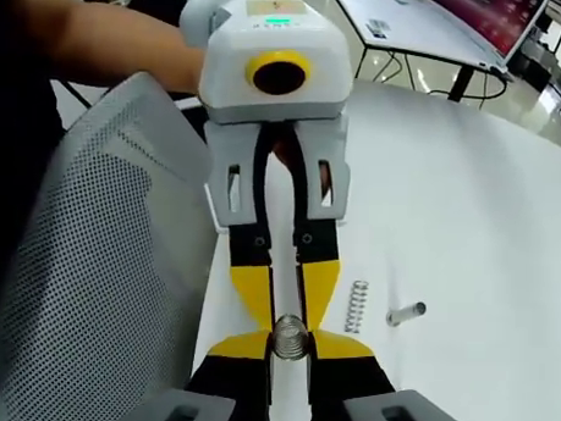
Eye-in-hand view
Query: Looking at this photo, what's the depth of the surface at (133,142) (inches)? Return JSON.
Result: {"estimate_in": 7.8}
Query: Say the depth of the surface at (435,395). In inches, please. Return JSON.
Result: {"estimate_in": 6.9}
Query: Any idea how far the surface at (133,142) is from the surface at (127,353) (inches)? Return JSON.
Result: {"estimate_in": 7.4}
